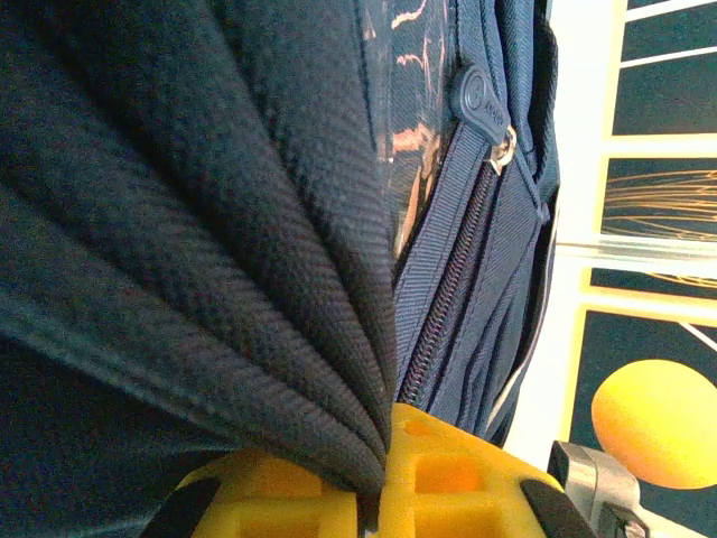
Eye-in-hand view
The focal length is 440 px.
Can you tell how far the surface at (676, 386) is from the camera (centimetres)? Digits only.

65.0

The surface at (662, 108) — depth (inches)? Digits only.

18.3

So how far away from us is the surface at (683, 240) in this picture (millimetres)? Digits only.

677

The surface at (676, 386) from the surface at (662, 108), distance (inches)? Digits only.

16.4

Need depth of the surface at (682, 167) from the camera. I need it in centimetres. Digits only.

53.8

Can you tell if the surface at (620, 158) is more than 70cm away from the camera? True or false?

False.

